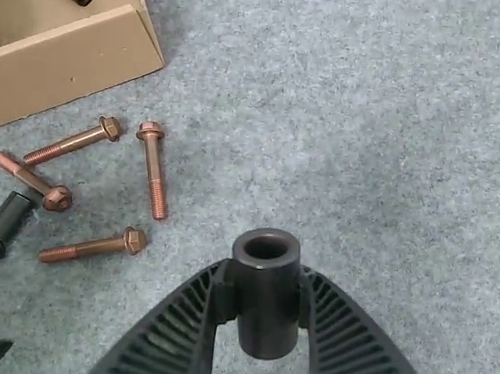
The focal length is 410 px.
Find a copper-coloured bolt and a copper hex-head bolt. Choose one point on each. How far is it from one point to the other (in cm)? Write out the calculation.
Copper-coloured bolt: at (108, 130), depth ~ 30.9 cm
Copper hex-head bolt: at (150, 132), depth ~ 30.7 cm
Offset in the image plane ~ 3.2 cm
Depth offset = 30.9 - 30.7 = 0.2 cm
Straight-line distance = sqrt(offset in the image plane**2 + depth offset**2) = sqrt(3.2**2 + 0.2**2) = 3.2 cm
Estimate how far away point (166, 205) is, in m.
0.31
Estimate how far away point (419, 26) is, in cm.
35.0
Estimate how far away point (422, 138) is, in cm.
32.1
